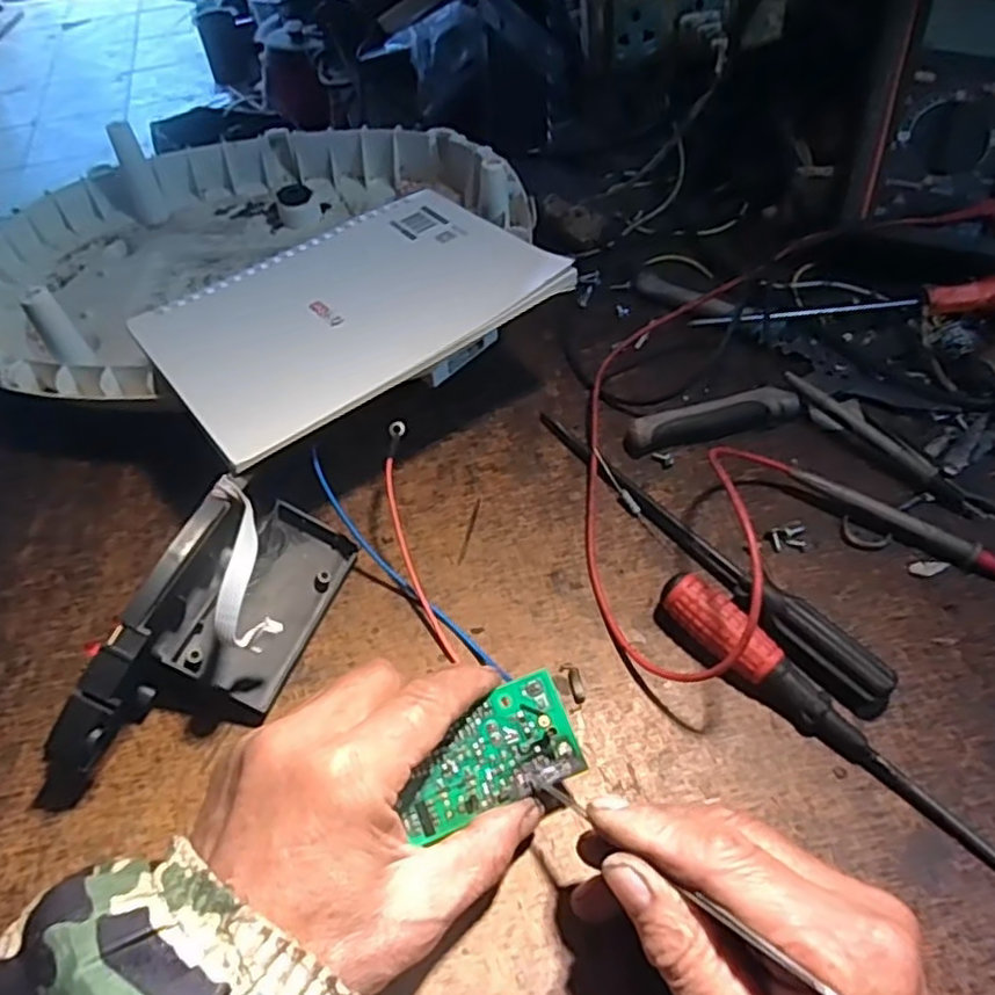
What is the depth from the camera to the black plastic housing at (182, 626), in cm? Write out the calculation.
Edges: (276, 504), (74, 805)
True size across the line of sight ≈ 15.3 cm
Size in the image = √((276 − 74)² + (805 − 504)²) = 362 px
Focal length ≈ 750 px
Depth = focal length × true size ÷ size in the image = 750 × 15.3 ÷ 362 = 31.7 cm
